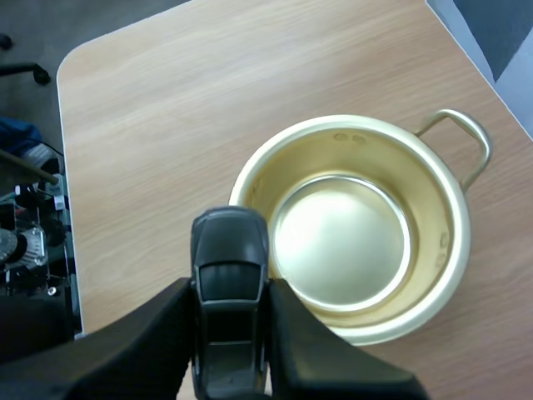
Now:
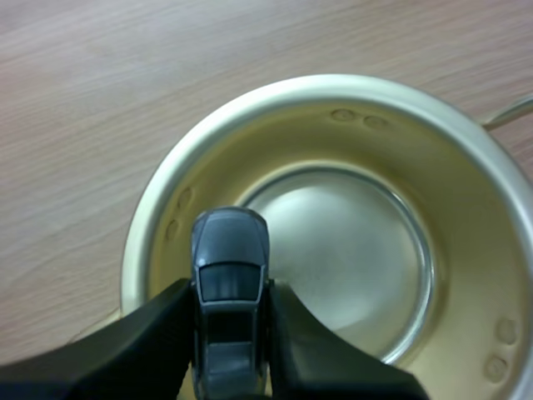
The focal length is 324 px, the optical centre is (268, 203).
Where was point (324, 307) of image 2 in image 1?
[342, 263]
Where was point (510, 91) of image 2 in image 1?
[445, 125]
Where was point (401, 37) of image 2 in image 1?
[375, 100]
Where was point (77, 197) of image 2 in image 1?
[173, 207]
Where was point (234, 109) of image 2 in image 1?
[284, 136]
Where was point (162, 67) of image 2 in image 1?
[227, 126]
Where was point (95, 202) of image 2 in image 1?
[185, 210]
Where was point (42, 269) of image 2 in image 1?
[148, 256]
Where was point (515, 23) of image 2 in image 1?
[440, 89]
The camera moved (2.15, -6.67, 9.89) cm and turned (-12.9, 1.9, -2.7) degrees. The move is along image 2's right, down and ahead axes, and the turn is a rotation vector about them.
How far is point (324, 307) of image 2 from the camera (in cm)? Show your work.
In image 1: (342, 263)
Lens distortion: small
Corrected for the turn = (342, 263) rotated by (12.9, -1.9, 2.7) degrees = (328, 192)
Disparity in y = 192 - 307 = -115 px
Pixels from centre = 192 - 203 = -11 px
Depth = (focal length * move down - pixels from centre * move ahead) / disparity = (324 * (-6.67) - (-11) * 9.89) / (-115) = (-2161.08 - (-108.79)) / (-115) = -2052.29 / (-115) = 17.8 cm
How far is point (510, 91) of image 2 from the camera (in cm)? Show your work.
In image 1: (445, 125)
Lens distortion: small
Corrected for the turn = (445, 125) rotated by (12.9, -1.9, 2.7) degrees = (450, 53)
Disparity in x = 450 - 510 = -60 px
Pixels from centre = 450 - 268 = 182 px
Depth = (focal length * move right - pixels from centre * move ahead) / disparity = (324 * 2.15 - 182 * 9.89) / (-60) = (696.6 - 1799.98) / (-60) = -1103.38 / (-60) = 18.4 cm
